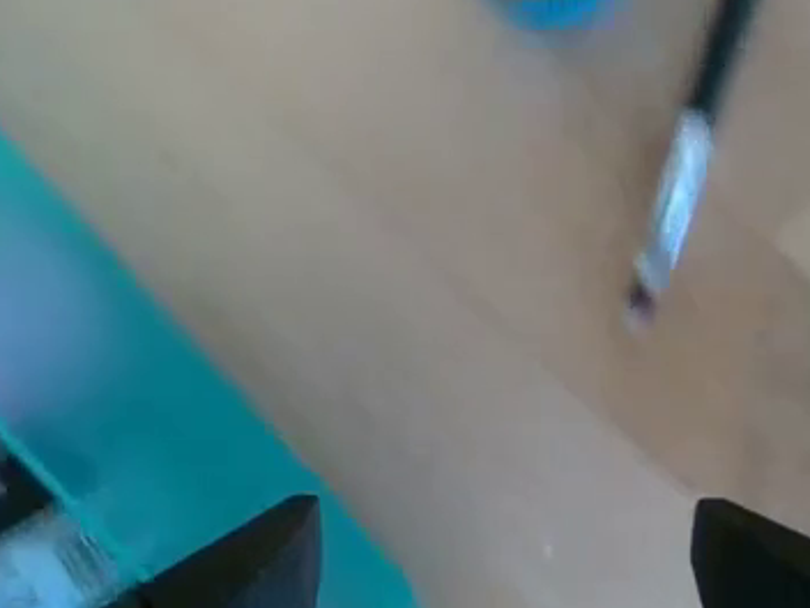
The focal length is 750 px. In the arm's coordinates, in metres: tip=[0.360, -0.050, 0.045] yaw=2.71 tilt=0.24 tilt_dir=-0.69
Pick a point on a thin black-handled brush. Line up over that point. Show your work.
Thin black-handled brush: at (682, 185)
Where the gripper would land: (555, 414)
Gap right in the picture ~ 0.022 m
Gap up in the picture ~ 0.048 m
Picture right, in the arm's axes = (cos(yaw), sin(yaw)) = (cos(2.71), sin(2.71)) = (-0.908, 0.418)
Picture up, in the arm's axes = (-sin(yaw), cos(yaw)) = (-0.418, -0.908)
Move = gap right * picture right + gap up * picture up = 0.022 * (-0.908, 0.418) + 0.048 * (-0.418, -0.908) = (-0.040, -0.034) m
New position = tip + move = (0.360, -0.050) + (-0.040, -0.034) = (0.320, -0.084) m
Distance to move = sqrt((-0.040)**2 + (-0.034)**2) = 0.052 m
Lined up before the move (within 0.02 m)? 0.052 >= 0.02, so no
